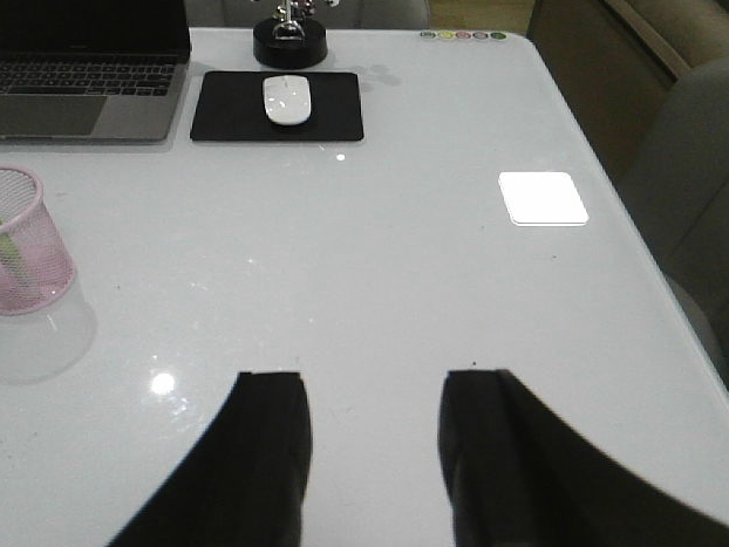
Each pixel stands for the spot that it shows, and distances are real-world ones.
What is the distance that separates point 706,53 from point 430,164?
28.24 inches

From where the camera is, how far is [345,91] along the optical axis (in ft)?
2.52

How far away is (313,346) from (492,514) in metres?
0.42

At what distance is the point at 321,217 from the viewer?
23.72 inches

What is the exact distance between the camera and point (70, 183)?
2.031ft

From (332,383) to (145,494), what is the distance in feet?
0.51

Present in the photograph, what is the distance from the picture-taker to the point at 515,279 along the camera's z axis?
1.827 ft

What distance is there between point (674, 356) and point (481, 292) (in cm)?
17.1

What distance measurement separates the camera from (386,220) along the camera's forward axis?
1.982ft

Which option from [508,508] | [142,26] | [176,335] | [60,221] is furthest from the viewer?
[142,26]

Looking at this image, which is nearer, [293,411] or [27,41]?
[293,411]

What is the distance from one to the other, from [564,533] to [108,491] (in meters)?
0.41

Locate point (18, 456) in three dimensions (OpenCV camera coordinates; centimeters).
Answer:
(-24.9, 13.1, 42.0)

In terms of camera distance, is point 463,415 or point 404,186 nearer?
point 463,415

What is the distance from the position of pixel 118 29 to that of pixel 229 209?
1.207 ft

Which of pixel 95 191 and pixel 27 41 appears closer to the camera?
pixel 95 191

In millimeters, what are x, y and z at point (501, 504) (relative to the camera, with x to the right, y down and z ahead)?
(18, 31, 80)

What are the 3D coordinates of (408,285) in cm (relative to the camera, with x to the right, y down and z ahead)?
(4.2, 1.1, 54.5)

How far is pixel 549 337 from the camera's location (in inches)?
20.16

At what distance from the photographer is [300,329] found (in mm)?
505

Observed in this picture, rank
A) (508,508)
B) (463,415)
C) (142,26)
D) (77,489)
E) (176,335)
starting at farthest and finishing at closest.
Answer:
(142,26) → (176,335) → (77,489) → (463,415) → (508,508)

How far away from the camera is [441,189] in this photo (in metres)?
0.64

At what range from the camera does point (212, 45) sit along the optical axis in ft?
2.76
